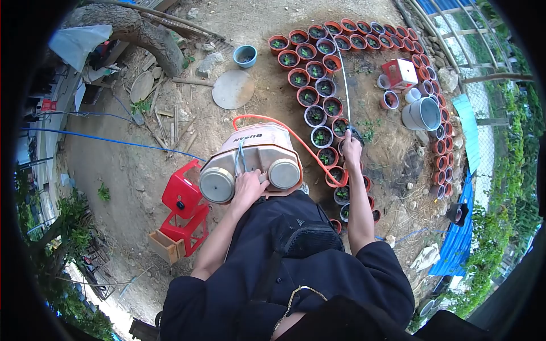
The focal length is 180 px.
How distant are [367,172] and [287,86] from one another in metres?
1.034

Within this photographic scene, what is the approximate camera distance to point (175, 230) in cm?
103.7

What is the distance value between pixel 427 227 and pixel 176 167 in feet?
9.651

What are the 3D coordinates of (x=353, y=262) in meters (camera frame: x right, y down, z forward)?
(0.136, 0.167, 0.284)

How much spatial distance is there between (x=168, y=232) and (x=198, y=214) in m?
0.307

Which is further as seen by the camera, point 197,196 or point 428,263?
point 428,263

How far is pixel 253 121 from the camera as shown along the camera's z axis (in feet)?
4.529

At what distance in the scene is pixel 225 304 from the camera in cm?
19.1

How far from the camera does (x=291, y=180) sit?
594 mm

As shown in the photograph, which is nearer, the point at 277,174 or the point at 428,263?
the point at 277,174

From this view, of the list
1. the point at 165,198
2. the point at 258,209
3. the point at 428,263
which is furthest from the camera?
the point at 428,263

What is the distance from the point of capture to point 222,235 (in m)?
0.431

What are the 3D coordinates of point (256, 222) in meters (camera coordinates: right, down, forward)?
(-0.073, 0.133, 0.473)

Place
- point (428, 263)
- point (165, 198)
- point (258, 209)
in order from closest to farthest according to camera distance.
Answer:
point (258, 209) < point (165, 198) < point (428, 263)

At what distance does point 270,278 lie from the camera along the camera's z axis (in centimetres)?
24.2

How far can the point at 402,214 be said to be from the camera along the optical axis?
5.139 feet

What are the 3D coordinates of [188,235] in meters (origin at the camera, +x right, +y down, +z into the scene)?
(-0.680, 0.440, 1.091)

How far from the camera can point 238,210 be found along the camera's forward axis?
1.536 feet

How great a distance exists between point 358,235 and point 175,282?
49.0cm

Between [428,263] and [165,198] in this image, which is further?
[428,263]

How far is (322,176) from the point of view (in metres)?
1.465

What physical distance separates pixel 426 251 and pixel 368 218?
242.0 centimetres

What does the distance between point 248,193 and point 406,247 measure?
2.202 meters
